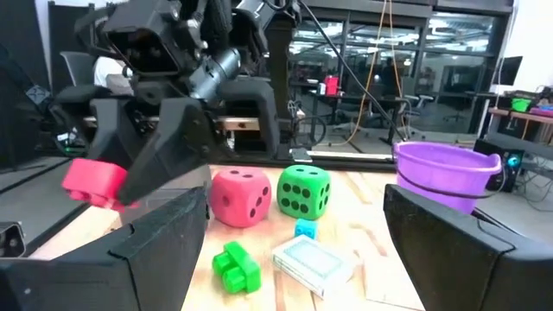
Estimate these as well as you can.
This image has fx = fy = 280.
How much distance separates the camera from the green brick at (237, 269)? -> roughly 331 mm
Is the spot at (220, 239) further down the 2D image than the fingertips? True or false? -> true
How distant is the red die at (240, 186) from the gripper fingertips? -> roughly 346 mm
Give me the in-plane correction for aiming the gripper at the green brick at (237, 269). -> 55 mm left / 189 mm down
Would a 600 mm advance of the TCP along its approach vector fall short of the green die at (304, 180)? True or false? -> false
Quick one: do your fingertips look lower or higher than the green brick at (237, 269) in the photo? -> higher
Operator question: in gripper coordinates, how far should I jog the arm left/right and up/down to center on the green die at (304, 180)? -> 40 mm right / 161 mm down
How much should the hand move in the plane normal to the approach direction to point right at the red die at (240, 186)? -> 65 mm left / 151 mm down
